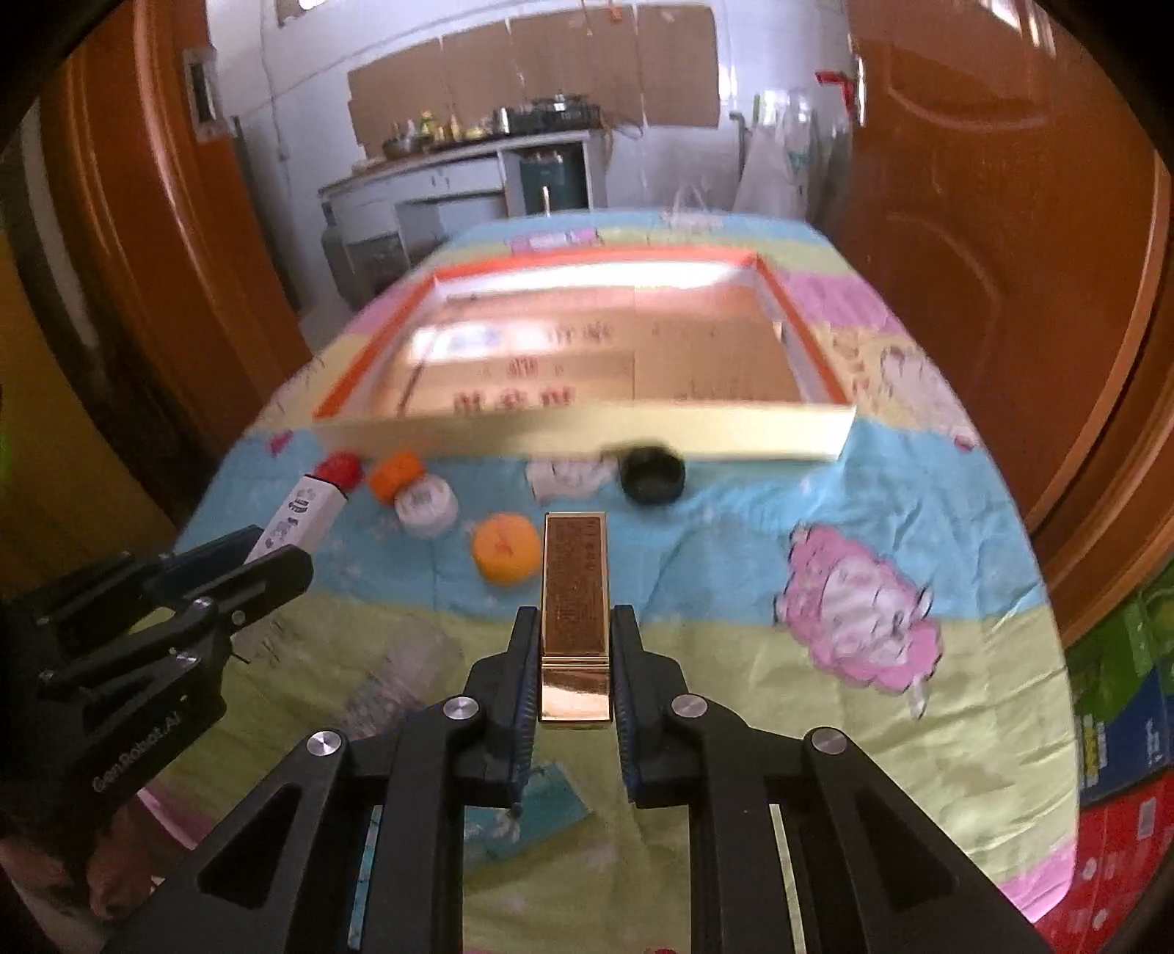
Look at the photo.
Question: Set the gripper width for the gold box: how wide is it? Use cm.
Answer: 1.7 cm

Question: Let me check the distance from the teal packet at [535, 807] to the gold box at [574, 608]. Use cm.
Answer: 6.8 cm

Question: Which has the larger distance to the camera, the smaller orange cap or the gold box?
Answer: the smaller orange cap

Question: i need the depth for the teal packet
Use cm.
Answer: 11.6 cm

